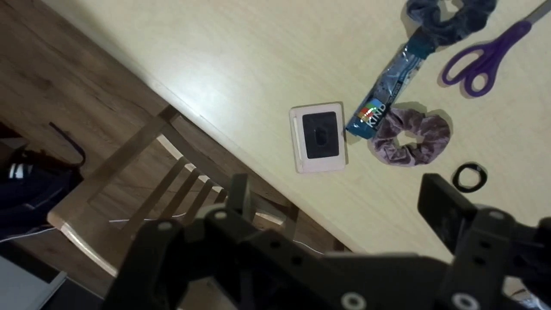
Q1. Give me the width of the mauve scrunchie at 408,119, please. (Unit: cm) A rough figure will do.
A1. 10 centimetres.

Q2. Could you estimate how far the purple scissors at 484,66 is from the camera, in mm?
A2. 427 millimetres.

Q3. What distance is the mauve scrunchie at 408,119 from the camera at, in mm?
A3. 463 millimetres.

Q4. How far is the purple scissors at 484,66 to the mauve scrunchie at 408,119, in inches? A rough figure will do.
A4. 5 inches.

